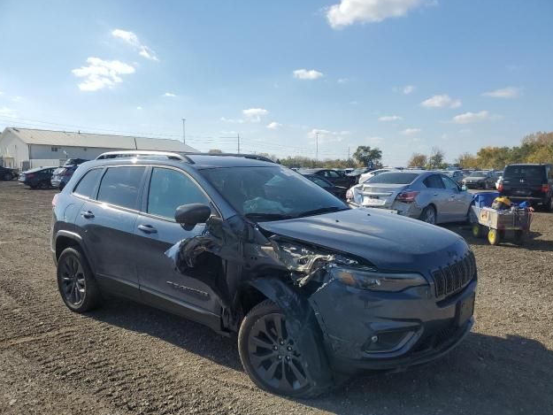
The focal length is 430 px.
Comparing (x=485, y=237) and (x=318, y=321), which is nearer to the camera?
(x=318, y=321)

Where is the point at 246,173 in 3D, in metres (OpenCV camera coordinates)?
(-0.30, -0.33, 4.23)

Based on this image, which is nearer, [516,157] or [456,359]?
[456,359]

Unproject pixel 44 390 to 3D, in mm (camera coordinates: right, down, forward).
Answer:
(-1770, 1399, 3274)

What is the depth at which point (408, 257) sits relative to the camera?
2.98 metres

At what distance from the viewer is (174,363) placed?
3.72 m

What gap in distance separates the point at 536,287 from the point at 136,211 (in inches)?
208

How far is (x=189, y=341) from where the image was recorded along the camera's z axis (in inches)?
164

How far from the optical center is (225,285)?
11.3 feet

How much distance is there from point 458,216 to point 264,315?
9.56 meters

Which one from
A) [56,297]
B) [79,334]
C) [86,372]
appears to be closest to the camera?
[86,372]

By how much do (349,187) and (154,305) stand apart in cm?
2204

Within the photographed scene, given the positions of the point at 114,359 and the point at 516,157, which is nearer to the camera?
the point at 114,359

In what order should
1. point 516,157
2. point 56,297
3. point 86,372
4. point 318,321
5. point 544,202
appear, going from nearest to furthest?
1. point 318,321
2. point 86,372
3. point 56,297
4. point 544,202
5. point 516,157

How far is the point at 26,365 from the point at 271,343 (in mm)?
2191

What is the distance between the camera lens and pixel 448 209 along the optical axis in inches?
431

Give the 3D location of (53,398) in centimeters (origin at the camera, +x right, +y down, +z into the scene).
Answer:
(-165, 141, 316)

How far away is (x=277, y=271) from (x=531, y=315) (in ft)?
10.9

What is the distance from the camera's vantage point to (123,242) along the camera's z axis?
4233 mm

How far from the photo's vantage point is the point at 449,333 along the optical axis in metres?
3.18

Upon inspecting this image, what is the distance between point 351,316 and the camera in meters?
2.83

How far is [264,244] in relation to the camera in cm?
328

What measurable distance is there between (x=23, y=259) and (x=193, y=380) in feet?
18.3
